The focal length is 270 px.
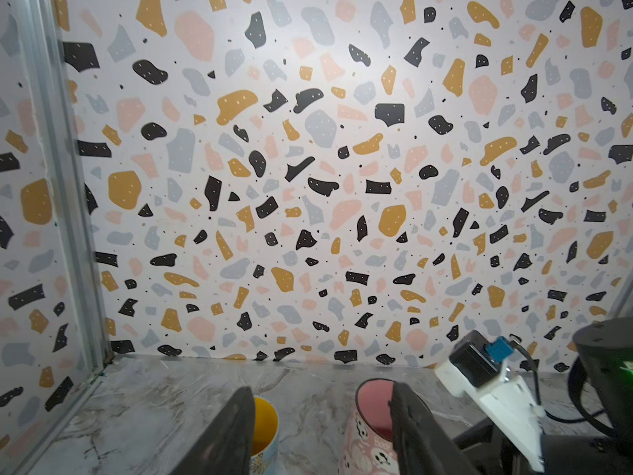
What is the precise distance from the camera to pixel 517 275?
1.986 ft

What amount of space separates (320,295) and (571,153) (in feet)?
1.921

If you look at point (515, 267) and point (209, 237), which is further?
point (515, 267)

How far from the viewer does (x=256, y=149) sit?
48.7 cm

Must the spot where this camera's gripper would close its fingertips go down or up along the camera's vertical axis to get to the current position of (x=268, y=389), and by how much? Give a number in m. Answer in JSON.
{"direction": "down", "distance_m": 0.230}

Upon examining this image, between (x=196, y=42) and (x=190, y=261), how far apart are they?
34.9cm

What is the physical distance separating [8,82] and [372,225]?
580mm

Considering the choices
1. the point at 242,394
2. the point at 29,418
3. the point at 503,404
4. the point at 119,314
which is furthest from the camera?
the point at 119,314

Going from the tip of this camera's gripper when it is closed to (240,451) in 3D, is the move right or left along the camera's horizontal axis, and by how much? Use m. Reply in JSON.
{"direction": "left", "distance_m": 0.024}

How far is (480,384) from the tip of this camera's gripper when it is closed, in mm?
187

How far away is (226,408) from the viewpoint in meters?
0.079

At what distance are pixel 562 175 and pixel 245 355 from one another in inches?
30.63

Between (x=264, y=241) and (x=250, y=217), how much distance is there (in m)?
0.053

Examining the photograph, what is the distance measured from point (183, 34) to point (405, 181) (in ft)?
1.431

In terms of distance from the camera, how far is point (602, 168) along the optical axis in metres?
0.547

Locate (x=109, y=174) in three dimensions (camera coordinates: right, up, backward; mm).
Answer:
(-357, 101, -476)

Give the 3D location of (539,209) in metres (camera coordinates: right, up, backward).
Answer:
(0.483, 0.056, -0.564)

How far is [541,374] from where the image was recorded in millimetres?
672

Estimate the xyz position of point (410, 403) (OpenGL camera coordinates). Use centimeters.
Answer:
(2.8, -4.6, -7.7)

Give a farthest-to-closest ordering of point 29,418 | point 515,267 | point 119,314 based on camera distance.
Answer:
point 515,267 > point 119,314 > point 29,418

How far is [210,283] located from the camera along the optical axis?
0.553 metres

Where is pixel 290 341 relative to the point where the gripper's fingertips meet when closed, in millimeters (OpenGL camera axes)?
(-60, -171, -519)

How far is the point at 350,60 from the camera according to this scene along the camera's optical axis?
46.2 centimetres

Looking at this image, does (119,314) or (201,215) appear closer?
(201,215)

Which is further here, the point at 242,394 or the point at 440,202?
the point at 440,202

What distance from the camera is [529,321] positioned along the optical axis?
2.113 ft

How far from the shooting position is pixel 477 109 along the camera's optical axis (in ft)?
1.642
